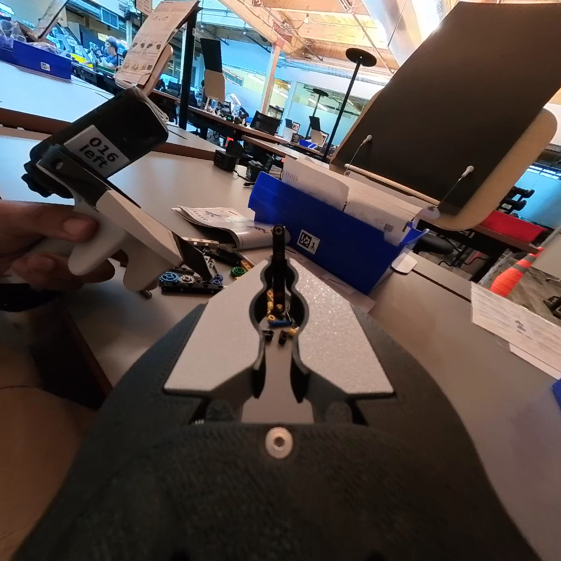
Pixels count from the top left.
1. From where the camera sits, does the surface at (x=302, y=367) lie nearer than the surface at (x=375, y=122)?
Yes
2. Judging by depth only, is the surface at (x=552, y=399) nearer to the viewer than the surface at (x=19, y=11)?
Yes
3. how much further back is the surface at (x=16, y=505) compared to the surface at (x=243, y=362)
52 millimeters
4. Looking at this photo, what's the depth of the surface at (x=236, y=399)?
69 millimeters
